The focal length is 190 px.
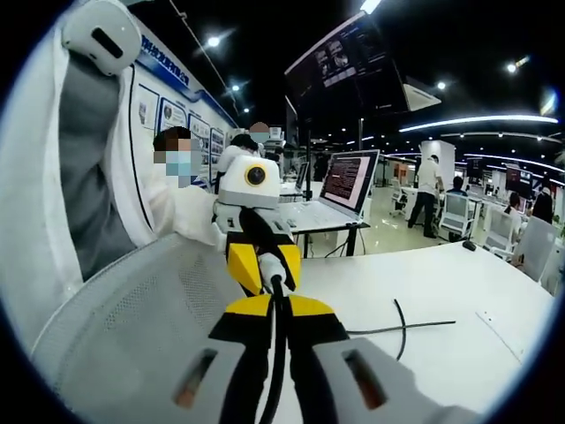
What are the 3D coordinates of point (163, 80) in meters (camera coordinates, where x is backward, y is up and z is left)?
(-1.444, 1.570, 1.400)

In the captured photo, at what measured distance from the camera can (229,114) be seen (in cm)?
378.3

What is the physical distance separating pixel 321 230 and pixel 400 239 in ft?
8.851

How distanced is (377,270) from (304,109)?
77.3cm

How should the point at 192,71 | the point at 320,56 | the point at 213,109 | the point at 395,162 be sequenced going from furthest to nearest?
the point at 395,162 → the point at 213,109 → the point at 192,71 → the point at 320,56

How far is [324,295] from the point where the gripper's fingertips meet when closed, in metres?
0.362

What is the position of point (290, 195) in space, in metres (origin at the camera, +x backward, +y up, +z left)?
(-1.399, 0.135, -0.059)

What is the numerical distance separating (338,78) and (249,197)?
60.6 cm

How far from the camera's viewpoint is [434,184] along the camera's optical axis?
2.343m

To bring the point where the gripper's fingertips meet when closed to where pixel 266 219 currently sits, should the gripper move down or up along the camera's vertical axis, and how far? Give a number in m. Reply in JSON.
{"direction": "up", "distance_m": 0.055}

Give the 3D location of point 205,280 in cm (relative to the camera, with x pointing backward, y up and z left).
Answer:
(-27.6, -11.0, 12.7)

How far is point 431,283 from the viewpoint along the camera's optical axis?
1.362 ft

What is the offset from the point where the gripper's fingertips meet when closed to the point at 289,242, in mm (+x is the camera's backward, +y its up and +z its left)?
(-61, 33, -3)

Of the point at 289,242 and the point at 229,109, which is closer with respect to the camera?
the point at 289,242

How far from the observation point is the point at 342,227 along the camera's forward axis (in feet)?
1.817

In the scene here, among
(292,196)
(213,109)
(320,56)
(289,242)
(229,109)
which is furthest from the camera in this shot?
(229,109)

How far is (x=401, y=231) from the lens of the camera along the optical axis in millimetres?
2865

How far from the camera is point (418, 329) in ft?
0.880

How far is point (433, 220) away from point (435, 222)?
0.221ft

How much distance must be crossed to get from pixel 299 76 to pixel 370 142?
4.859 meters

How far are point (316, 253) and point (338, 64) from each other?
5.983ft

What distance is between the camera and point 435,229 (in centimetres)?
247.3

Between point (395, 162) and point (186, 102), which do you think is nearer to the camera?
point (186, 102)

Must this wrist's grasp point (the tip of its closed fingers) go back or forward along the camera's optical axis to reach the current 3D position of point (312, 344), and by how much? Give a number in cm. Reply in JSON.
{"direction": "back", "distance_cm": 6.5}

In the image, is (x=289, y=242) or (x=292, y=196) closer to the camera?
(x=289, y=242)

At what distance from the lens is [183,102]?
6.438ft

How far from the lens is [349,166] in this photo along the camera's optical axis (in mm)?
671
